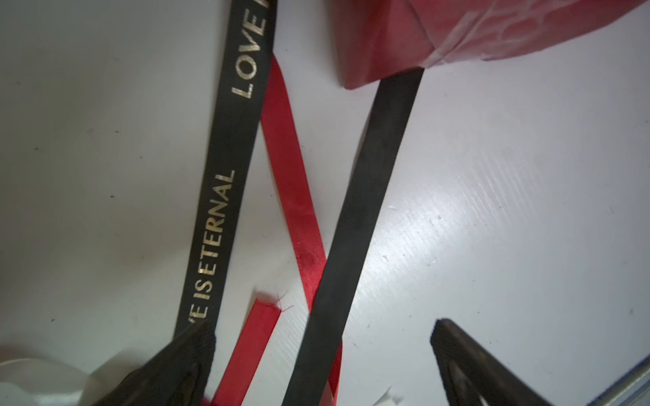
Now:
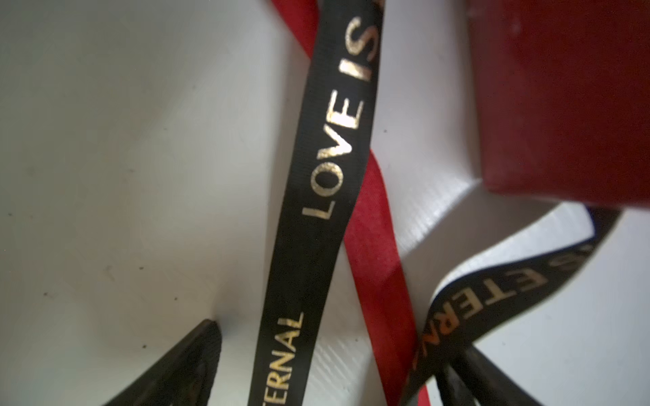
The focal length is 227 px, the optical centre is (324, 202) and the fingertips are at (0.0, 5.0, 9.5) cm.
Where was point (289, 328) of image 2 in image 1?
[224, 182]
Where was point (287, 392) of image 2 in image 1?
[221, 235]
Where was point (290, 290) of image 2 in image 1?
[224, 152]
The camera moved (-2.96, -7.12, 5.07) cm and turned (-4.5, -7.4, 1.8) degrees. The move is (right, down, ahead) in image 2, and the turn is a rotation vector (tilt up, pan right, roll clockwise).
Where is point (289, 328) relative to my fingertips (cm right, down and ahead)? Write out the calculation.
Same point in image 1: (224, 182)
Lens distortion: small
With the camera's turn undone = (224, 182) rotated by (4.5, 7.4, -1.8) degrees = (256, 168)
Parallax in y = 168 - 328 = -160 px
Pixels from centre = 168 - 202 = -34 px
Depth = (focal length × move down - pixels from centre × move ahead) / parallax = (227 × (-7.12) - (-34) × 5.07) / (-160) = (-1616.24 - (-172.38)) / (-160) = -1443.86 / (-160) = 9.0 cm
Right of the camera ≈ -1.4 cm
Down from the camera ≈ 4.7 cm
Offset = (right, down, depth) - fingertips = (-1.4, 4.7, 9.0) - (0.0, 5.0, 9.5) = (-1.4, -0.3, -0.5) cm
Is that point where the fingertips would close? yes
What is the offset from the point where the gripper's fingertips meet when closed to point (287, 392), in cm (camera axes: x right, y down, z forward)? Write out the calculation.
Same point in image 1: (221, 235)
Lens distortion: small
With the camera's turn undone = (221, 235) rotated by (4.5, 7.4, -1.8) degrees = (256, 218)
Parallax in y = 218 - 392 = -174 px
Pixels from centre = 218 - 202 = 16 px
Depth = (focal length × move down - pixels from centre × move ahead) / parallax = (227 × (-7.12) - 16 × 5.07) / (-174) = (-1616.24 - 81.12) / (-174) = -1697.36 / (-174) = 9.8 cm
Right of the camera ≈ -1.6 cm
Down from the camera ≈ 7.7 cm
Offset = (right, down, depth) - fingertips = (-1.6, 7.7, 9.8) - (0.0, 5.0, 9.5) = (-1.6, 2.7, 0.3) cm
Is that point where the fingertips would close? no
